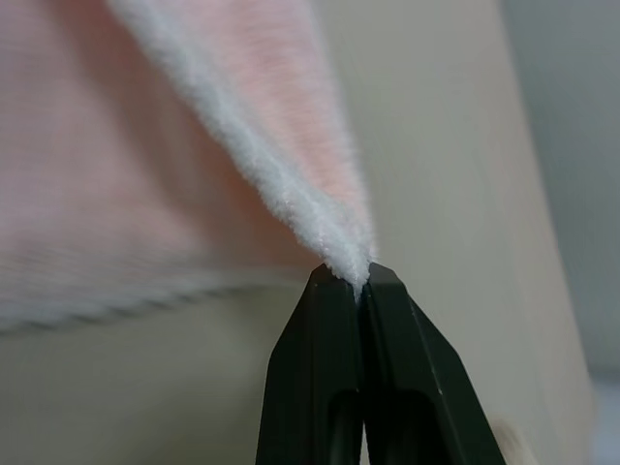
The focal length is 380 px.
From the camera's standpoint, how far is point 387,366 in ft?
0.205

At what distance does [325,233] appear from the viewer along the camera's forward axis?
0.083 metres

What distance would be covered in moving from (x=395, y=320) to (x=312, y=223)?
2.7 cm

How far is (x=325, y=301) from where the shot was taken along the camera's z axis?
0.234ft

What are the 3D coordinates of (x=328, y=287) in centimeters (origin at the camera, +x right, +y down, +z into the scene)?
(0.5, 1.1, 7.5)

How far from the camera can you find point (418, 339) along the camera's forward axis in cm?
6.6

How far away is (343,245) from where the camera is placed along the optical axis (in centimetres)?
8.3

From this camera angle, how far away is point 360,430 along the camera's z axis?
0.062 m

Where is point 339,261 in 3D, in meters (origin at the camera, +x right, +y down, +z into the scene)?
(0.007, 0.006, 0.081)

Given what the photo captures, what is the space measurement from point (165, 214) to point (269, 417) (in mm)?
55

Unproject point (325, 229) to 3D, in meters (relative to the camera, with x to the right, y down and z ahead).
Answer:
(0.004, -0.001, 0.083)

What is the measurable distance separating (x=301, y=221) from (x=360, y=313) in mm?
23

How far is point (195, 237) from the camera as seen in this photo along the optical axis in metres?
0.094

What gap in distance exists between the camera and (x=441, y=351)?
6.6 cm

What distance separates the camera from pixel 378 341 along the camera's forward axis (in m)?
0.067
